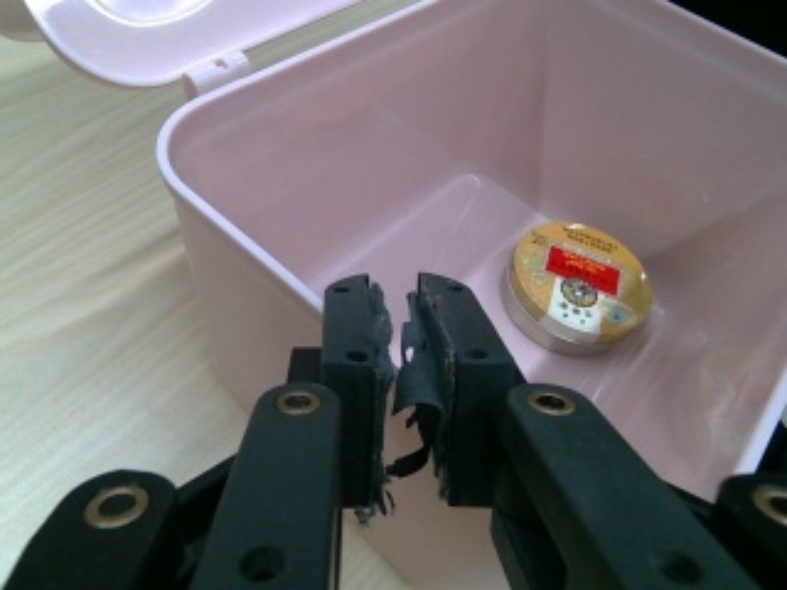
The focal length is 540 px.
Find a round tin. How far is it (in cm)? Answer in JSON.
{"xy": [576, 286], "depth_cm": 26.0}
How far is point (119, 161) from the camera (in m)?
0.308
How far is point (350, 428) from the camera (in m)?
0.080
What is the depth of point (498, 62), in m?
0.263
